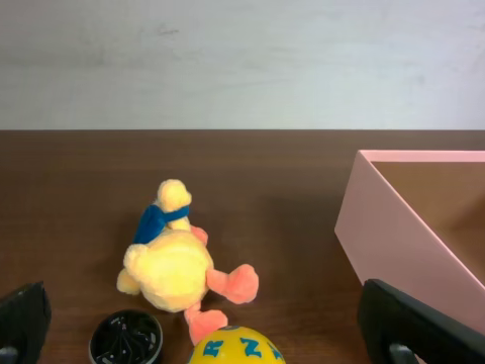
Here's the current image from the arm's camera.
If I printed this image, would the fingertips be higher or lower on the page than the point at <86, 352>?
Higher.
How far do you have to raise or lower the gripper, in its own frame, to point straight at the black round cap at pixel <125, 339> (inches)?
Down: 5.1 in.
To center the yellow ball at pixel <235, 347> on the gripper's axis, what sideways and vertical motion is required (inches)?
Right: 0.7 in / down: 3.7 in.
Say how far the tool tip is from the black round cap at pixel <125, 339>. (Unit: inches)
Roughly 6.6 in.
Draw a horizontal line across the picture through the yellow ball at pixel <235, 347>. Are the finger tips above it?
Yes.
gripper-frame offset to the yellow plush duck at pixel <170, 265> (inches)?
Left: 1.1 in / down: 3.9 in / forward: 5.2 in.
